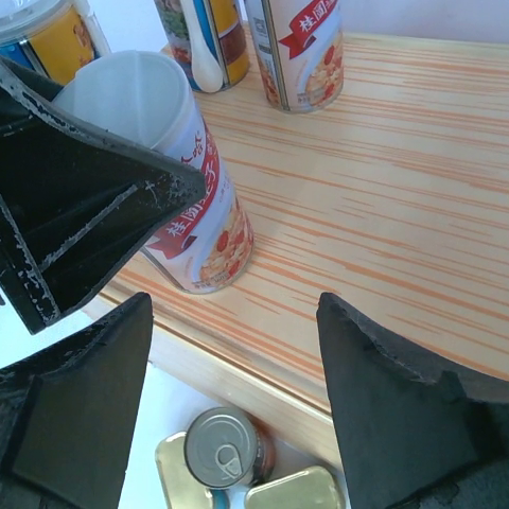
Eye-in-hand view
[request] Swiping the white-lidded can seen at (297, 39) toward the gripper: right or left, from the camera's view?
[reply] Left
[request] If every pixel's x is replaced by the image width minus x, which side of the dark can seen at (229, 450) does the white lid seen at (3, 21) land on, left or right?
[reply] Right
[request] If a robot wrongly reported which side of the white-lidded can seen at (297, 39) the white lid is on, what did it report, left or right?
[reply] Right
